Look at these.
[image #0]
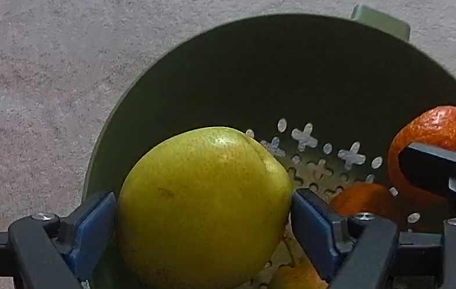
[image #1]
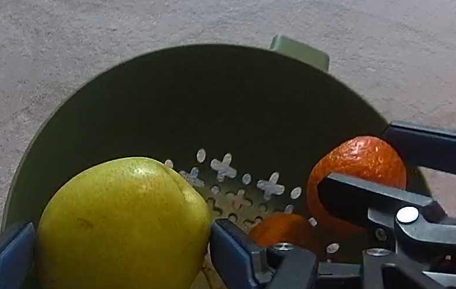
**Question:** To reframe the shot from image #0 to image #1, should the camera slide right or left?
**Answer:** right

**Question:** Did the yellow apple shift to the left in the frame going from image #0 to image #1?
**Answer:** yes

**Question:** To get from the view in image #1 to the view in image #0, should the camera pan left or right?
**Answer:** left

